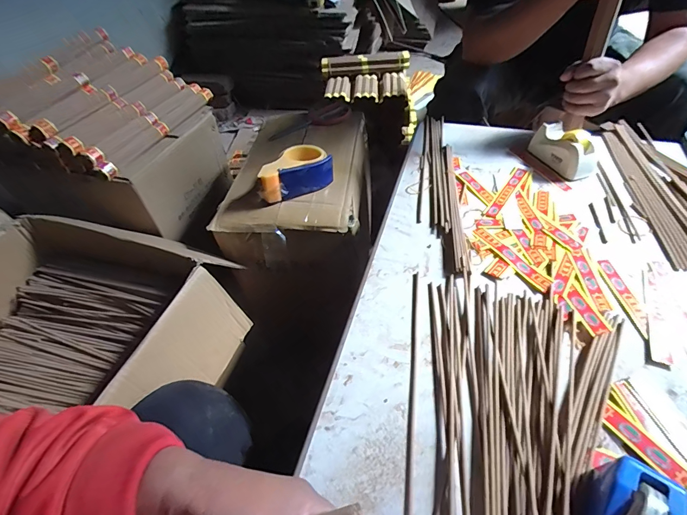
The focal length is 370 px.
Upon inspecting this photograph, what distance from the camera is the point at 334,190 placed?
2.403ft

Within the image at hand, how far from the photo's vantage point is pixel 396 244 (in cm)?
57.5

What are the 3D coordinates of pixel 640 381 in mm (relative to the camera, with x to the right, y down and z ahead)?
(328, 138, 411)

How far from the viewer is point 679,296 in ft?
1.580

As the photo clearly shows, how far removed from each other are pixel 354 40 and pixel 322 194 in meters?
1.154

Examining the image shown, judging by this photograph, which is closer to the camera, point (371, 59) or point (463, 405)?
point (463, 405)

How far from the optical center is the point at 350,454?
1.265ft

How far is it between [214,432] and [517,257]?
1.501ft

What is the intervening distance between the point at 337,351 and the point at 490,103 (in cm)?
74.0

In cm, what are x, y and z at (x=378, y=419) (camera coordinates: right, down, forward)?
(3.8, 17.7, 40.6)

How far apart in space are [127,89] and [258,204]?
0.426 metres

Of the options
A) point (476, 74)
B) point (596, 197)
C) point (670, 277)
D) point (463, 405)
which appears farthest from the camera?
point (476, 74)

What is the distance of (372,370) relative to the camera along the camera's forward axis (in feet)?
1.456

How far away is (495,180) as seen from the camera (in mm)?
657

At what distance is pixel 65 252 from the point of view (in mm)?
737

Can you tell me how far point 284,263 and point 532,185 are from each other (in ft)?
1.534

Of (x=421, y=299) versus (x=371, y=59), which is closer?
(x=421, y=299)

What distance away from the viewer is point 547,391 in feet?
1.343

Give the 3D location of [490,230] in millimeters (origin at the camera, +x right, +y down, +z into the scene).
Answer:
(229, -42, 578)

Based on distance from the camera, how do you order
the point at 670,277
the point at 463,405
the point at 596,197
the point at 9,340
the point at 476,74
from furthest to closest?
the point at 476,74, the point at 9,340, the point at 596,197, the point at 670,277, the point at 463,405

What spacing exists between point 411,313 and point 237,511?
31.0cm

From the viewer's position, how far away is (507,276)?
516 mm

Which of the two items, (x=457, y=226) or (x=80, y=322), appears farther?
(x=80, y=322)
